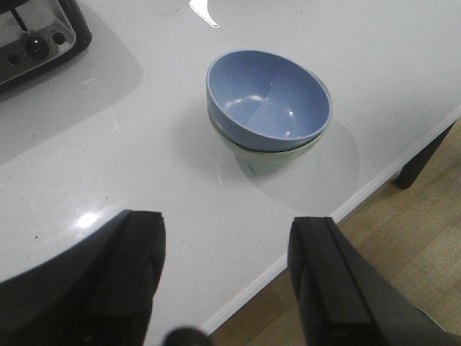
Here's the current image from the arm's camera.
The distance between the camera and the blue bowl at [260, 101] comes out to 16.7 inches.
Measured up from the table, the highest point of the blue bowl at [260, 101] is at 3.8 inches.
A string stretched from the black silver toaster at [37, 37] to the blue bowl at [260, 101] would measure 11.4 inches.
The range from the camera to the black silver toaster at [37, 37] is 17.5 inches.
